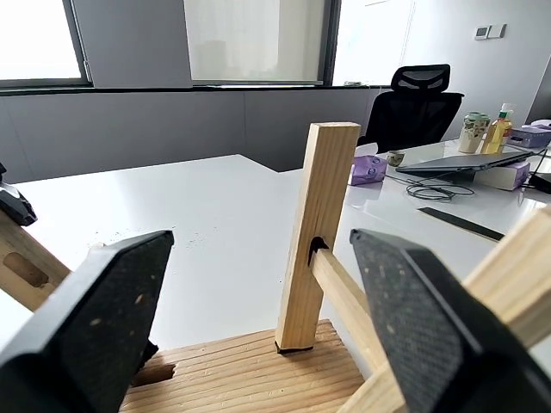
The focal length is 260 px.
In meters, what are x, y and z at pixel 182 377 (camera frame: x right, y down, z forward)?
(-0.074, 0.134, 0.225)

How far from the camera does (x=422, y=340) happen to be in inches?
2.44

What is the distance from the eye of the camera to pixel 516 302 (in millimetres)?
76

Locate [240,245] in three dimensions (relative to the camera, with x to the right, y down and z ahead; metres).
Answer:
(-0.050, 0.043, 0.460)

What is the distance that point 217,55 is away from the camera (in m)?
1.487

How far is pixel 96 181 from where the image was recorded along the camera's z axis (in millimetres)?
737

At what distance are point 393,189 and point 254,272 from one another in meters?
0.490

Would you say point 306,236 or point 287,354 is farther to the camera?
point 287,354

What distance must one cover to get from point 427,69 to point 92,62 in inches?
66.43

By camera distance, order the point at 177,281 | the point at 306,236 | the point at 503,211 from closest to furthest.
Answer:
the point at 306,236 < the point at 177,281 < the point at 503,211

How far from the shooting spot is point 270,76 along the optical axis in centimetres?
169.1

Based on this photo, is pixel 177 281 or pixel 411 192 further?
pixel 411 192

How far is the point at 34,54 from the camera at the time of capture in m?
1.142

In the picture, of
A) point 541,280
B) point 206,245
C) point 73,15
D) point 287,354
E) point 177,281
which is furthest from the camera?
point 73,15

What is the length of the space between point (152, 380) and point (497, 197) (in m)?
0.821

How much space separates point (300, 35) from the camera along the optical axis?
1.685 metres

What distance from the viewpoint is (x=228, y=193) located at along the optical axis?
667mm

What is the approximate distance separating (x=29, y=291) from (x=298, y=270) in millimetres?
186

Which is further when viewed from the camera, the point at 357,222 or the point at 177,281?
the point at 357,222

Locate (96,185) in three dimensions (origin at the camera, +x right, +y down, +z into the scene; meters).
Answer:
(-0.461, -0.097, 0.705)

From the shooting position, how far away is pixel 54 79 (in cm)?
118.8

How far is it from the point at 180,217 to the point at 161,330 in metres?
0.289

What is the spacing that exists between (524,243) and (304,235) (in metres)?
0.121
